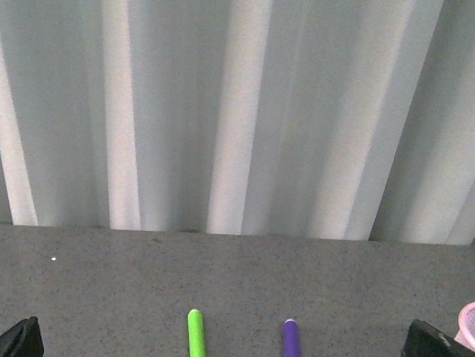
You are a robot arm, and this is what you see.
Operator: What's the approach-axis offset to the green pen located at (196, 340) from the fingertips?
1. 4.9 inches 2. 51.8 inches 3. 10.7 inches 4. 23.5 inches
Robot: 3
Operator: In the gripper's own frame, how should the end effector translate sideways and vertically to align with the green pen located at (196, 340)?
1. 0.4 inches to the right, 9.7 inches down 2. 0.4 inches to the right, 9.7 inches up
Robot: 1
